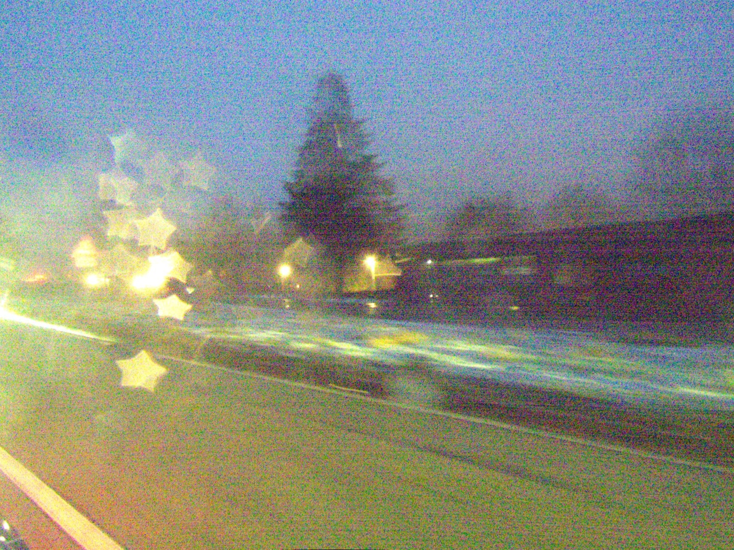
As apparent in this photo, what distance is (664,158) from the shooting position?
30284mm

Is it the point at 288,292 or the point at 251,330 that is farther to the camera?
the point at 288,292

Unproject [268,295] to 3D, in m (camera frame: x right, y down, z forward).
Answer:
(-11.03, 2.23, 50.27)

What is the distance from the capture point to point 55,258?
15072 millimetres

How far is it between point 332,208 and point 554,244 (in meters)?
19.0

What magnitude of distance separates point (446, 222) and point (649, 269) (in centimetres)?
4694

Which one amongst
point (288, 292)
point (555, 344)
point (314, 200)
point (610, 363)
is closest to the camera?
point (610, 363)

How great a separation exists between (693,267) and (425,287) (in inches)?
730

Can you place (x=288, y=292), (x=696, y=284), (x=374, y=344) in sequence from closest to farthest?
(x=374, y=344), (x=696, y=284), (x=288, y=292)

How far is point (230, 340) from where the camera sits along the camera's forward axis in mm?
9548

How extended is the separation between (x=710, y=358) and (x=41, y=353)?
13.6 metres

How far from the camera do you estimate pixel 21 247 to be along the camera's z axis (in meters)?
14.7

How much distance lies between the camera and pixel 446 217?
7440cm

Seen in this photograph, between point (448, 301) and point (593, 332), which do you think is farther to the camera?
point (448, 301)

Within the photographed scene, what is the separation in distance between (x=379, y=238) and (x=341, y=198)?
4.92 m

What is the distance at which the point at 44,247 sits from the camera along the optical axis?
48.3 ft

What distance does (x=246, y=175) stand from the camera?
8.98ft

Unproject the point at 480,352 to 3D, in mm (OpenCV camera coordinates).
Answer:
(2431, 1627, 10040)

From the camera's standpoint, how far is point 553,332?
49.4 feet

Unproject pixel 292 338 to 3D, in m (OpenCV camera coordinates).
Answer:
(-1.91, 1.56, 11.54)

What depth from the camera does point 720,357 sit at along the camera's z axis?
8990 mm

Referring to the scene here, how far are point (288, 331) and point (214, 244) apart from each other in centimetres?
4451

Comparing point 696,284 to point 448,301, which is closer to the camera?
point 696,284
